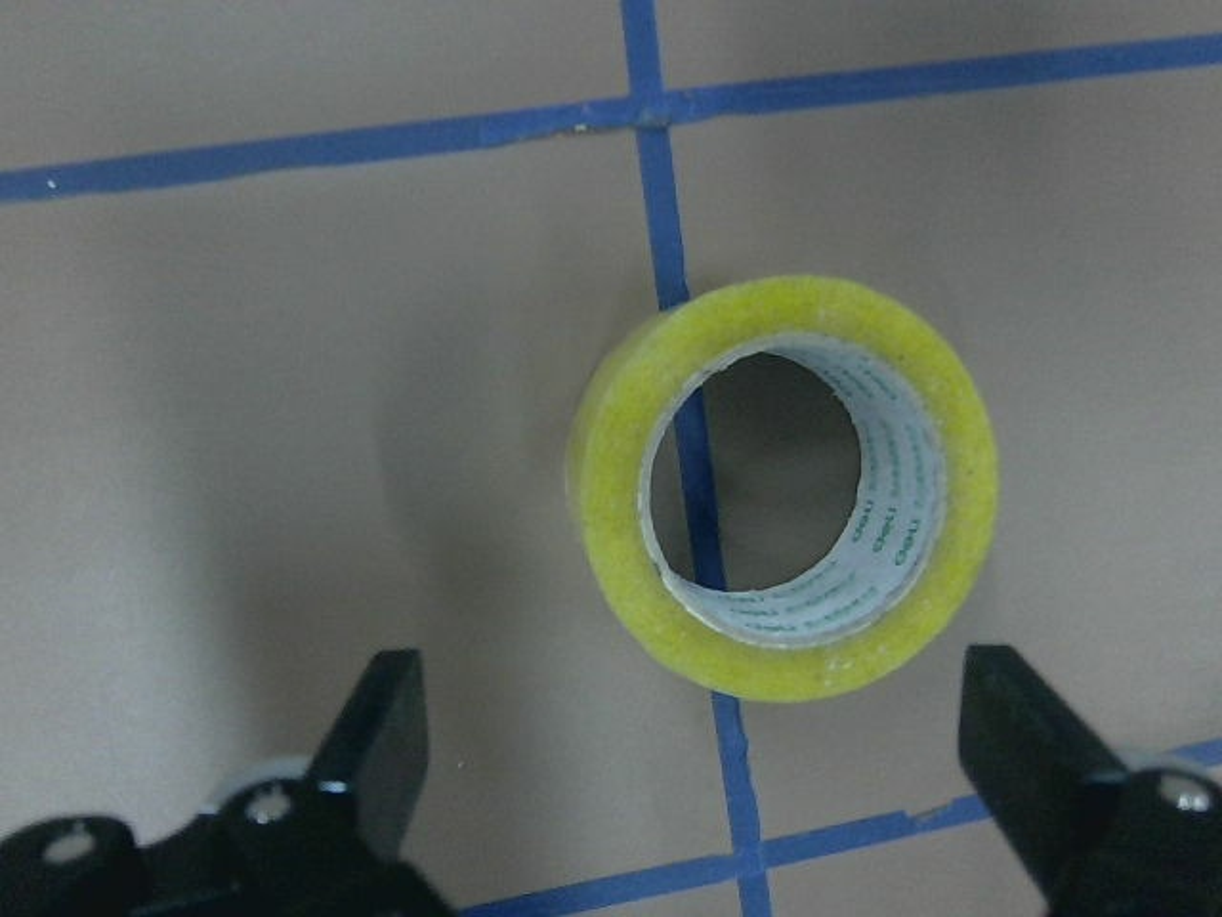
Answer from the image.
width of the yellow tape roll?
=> approx. 10.9 centimetres
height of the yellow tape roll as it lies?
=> approx. 5.0 centimetres
